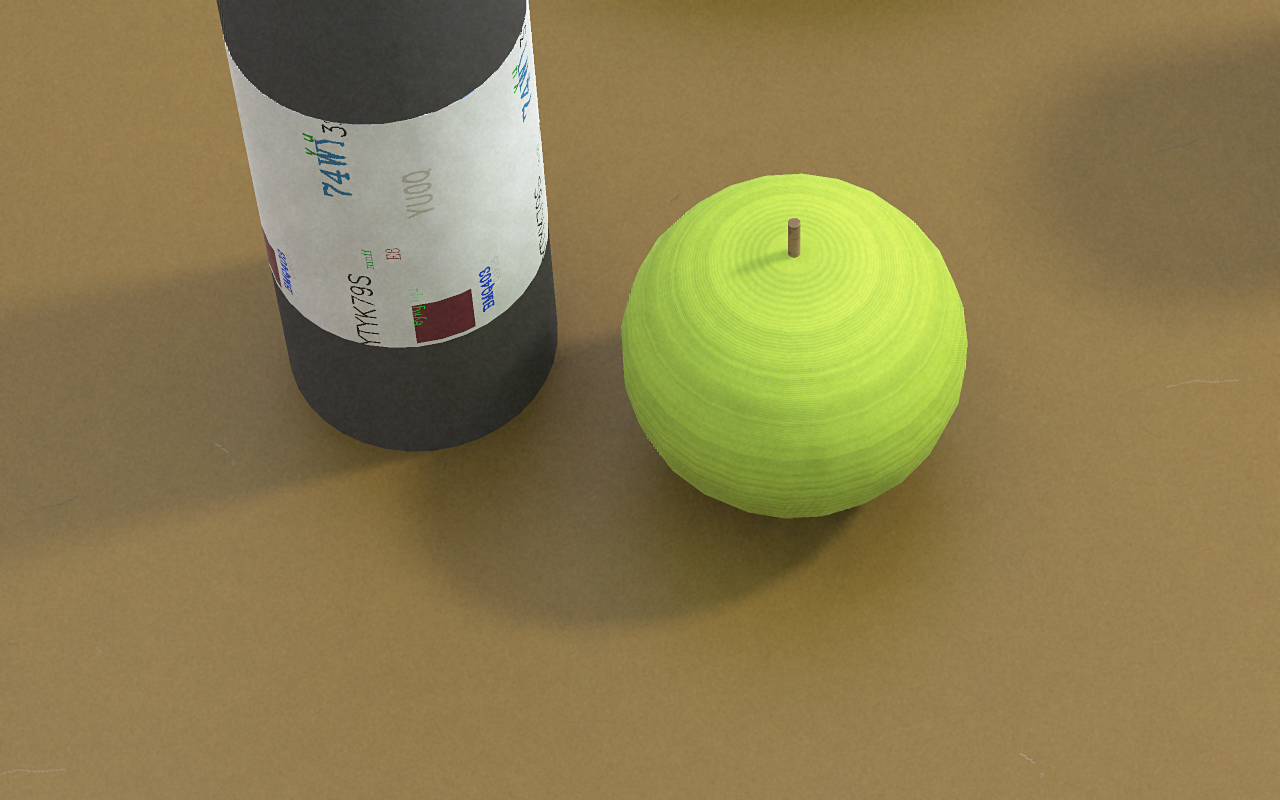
Input: Camera distance of point (503, 658) (millimetres)? No need to be exact. Reply in plain English.
Output: Looks like 754 mm.
Input: What's the distance to point (546, 138) from the camera position (millimetres)? No need to be exact. Reply in plain English.
Output: Depth: 829 mm.
Input: Need the farther of point (397, 167) and point (913, 35) from the camera. Reply in plain English.
Output: The more distant is point (913, 35).
Input: In this photo, does point (1051, 620) lie less than 2000 mm from the point the shot was taken from?
Output: Yep
Input: i need the depth for point (662, 286)
In millimetres, please. No need to be exact. Reply in plain English.
Output: Roughly 736 mm.
